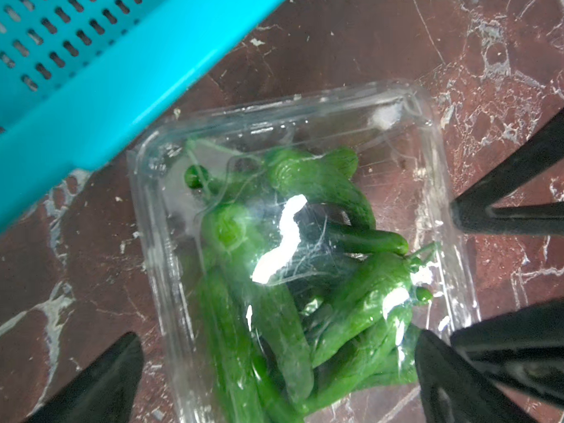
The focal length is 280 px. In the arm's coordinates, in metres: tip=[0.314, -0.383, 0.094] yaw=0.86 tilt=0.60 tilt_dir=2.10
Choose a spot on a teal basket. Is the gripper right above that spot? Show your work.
Teal basket: at (44, 42)
Going straight down, the gripper lands at: (250, 286)
Gap right in the image ≈ -0.112 m
Gap up in the image ≈ 0.128 m
Image right, in the arm's axes = (cos(yaw), sin(yaw)) = (cos(0.86), sin(0.86)) = (0.652, 0.758)
Image up, in the arm's axes = (-sin(yaw), cos(yaw)) = (-0.758, 0.652)
Move = gap right * image right + gap up * image up = -0.112 * (0.652, 0.758) + 0.128 * (-0.758, 0.652) = (-0.170, -0.001) m
New position = tip + move = (0.314, -0.383) + (-0.170, -0.001) = (0.144, -0.384) m
Distance to move = sqrt((-0.170)^2 + (-0.001)^2) = 0.170 m
Lined up (within 0.02 m)? 0.170 >= 0.02, so no
